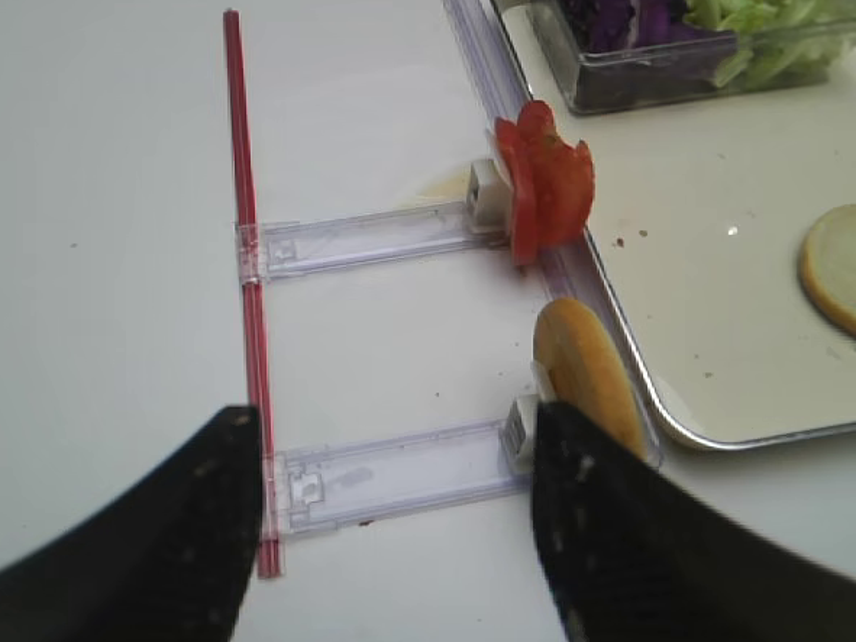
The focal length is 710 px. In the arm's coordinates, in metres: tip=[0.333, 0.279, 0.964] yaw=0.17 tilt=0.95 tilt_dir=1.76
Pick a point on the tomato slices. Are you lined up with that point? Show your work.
Tomato slices: at (545, 186)
Where the gripper would land, going straight down: (403, 634)
Offset right in the image ≈ 0.076 m
Offset up in the image ≈ 0.201 m
Image right, in the arm's axes = (cos(yaw), sin(yaw)) = (cos(0.17), sin(0.17)) = (0.986, 0.169)
Image up, in the arm's axes = (-sin(yaw), cos(yaw)) = (-0.169, 0.986)
Move = offset right × image right + offset up × image up = 0.076 × (0.986, 0.169) + 0.201 × (-0.169, 0.986) = (0.041, 0.211) m
Target = tip + move = (0.333, 0.279) + (0.041, 0.211) = (0.374, 0.490) m
Length of the move = √(0.041² + 0.211²) = 0.215 m
Lined up (within 0.02 m)? 0.215 ≥ 0.02, so no
